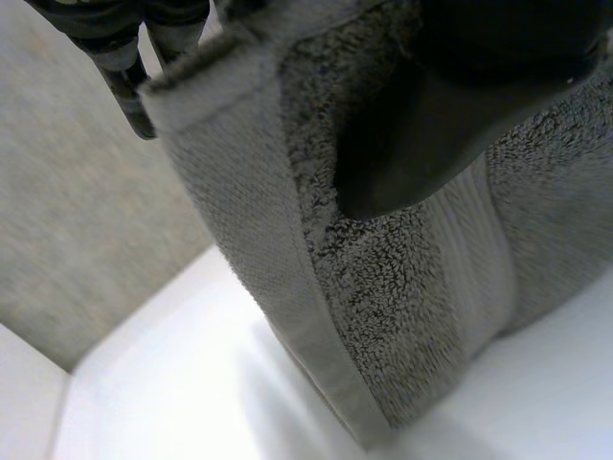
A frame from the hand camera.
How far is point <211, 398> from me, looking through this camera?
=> Around 0.345 metres.
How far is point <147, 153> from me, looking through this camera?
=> Around 0.634 metres.
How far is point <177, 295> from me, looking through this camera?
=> Around 0.601 metres.
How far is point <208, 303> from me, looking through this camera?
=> Around 0.506 metres.
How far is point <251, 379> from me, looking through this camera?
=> Around 0.334 metres.
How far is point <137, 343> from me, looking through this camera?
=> Around 0.536 metres.
